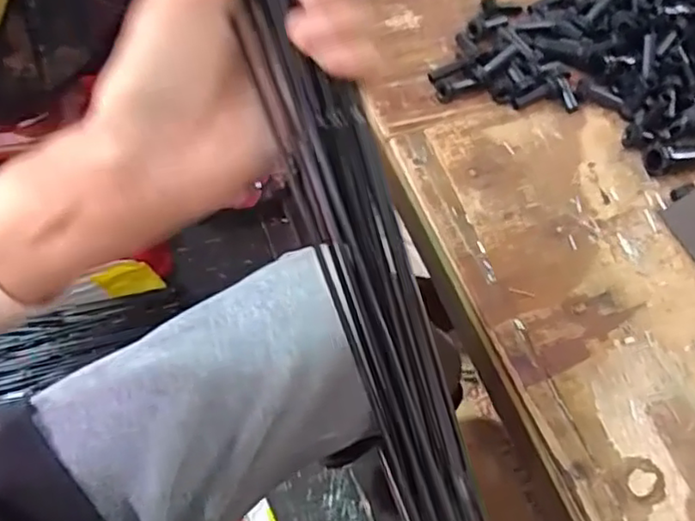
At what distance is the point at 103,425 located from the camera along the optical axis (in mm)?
457

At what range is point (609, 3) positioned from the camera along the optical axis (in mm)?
518

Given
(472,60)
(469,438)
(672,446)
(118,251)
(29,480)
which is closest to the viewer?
(118,251)

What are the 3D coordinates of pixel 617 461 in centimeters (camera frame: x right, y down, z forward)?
(15.6, 11.6, 37.4)

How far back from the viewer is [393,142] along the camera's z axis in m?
0.475

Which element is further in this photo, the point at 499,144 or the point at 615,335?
the point at 499,144

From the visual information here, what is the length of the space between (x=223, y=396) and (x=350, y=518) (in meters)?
0.665

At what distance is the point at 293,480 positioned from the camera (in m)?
1.044

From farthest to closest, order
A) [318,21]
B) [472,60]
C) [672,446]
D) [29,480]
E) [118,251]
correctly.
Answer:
[472,60]
[29,480]
[672,446]
[118,251]
[318,21]

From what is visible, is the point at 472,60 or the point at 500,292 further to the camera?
the point at 472,60

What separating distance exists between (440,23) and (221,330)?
0.312 meters

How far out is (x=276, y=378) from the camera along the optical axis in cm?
45.7

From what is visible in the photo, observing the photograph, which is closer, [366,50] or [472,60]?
[366,50]

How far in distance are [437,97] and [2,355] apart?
89.7 cm

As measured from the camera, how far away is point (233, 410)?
45.3cm

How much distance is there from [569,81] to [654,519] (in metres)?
0.320

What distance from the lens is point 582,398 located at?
0.392m

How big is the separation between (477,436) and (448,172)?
2.365ft

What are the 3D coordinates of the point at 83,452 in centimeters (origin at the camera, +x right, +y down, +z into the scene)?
(-18.2, 13.2, 45.0)

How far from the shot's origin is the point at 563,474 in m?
0.375

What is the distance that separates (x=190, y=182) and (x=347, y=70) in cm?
7.4

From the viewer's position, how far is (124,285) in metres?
1.142

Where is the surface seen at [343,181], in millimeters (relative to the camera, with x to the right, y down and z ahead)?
(-2, -33, 266)
